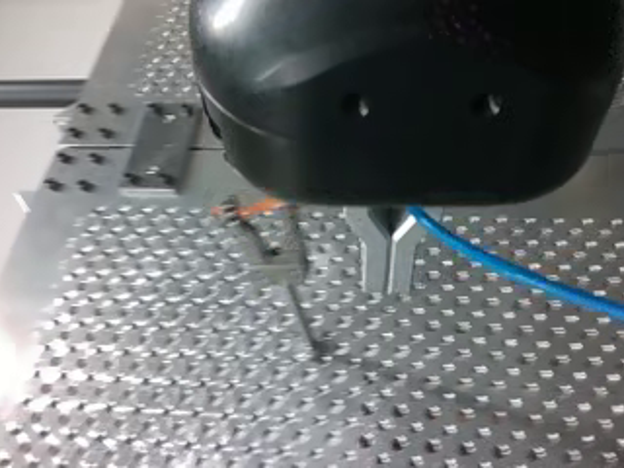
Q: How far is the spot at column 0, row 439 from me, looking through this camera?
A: Around 40 centimetres
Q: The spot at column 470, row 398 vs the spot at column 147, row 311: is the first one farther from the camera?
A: No
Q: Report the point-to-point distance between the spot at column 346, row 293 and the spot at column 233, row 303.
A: Around 8 centimetres
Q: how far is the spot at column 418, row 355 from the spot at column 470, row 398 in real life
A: Around 4 centimetres
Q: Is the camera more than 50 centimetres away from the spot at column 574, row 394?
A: No
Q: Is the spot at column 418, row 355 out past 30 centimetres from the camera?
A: Yes
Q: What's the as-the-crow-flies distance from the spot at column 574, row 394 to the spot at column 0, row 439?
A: Around 37 centimetres
